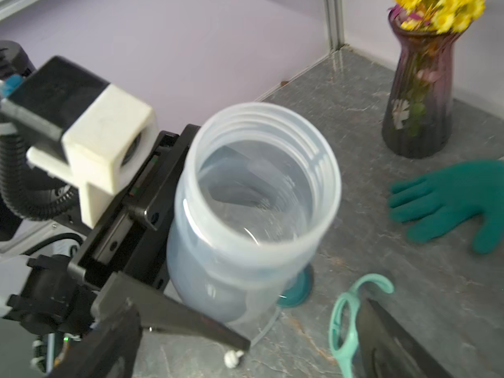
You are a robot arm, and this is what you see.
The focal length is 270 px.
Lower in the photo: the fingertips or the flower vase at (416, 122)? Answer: the fingertips
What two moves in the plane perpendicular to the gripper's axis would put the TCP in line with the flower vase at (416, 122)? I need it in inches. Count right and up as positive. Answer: 10.2, -1.9
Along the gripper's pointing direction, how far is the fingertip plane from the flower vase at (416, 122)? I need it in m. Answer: 0.342
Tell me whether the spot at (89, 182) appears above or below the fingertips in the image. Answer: above
